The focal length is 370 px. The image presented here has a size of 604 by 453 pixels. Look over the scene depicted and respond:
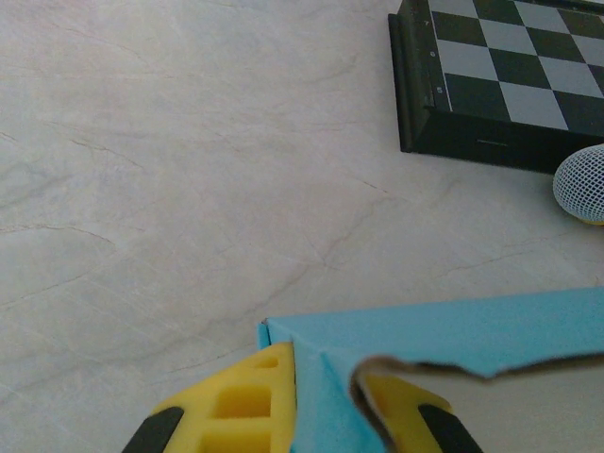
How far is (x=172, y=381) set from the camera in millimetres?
171

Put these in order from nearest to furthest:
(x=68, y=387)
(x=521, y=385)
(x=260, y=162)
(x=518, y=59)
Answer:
(x=68, y=387) → (x=521, y=385) → (x=260, y=162) → (x=518, y=59)

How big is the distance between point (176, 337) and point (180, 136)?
13.5 centimetres

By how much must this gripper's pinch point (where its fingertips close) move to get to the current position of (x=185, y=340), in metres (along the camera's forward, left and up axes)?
(0.089, 0.055, -0.020)

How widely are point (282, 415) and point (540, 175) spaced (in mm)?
288

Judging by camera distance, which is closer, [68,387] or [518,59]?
[68,387]

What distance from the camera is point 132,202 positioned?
218 millimetres

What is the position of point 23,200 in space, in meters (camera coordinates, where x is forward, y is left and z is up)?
(0.210, 0.156, 0.016)

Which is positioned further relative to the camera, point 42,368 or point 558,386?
point 558,386

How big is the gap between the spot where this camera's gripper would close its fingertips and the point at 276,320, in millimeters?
96

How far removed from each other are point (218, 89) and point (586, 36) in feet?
1.00

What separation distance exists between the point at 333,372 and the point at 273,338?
0.373ft

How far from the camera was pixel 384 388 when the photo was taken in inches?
2.73

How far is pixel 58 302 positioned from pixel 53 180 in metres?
0.08

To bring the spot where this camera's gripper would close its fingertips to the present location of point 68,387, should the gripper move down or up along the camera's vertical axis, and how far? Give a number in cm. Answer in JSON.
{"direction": "down", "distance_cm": 3.7}

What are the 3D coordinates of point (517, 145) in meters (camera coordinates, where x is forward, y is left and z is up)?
(0.252, -0.152, 0.056)

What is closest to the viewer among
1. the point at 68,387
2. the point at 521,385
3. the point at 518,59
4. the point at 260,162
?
the point at 68,387

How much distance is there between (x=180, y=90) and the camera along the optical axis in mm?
271

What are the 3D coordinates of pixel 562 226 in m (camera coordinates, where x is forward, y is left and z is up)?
(0.249, -0.181, 0.001)

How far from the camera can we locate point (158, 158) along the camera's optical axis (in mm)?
237

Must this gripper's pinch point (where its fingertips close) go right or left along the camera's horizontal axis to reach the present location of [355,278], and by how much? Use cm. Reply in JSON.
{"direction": "right", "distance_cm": 3.2}

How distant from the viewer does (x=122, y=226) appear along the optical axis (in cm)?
20.9

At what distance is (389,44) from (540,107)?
0.15 m

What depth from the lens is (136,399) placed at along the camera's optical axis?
16.6 centimetres

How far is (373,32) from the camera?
0.34 meters

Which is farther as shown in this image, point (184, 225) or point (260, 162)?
point (260, 162)

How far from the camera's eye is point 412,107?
10.26 inches
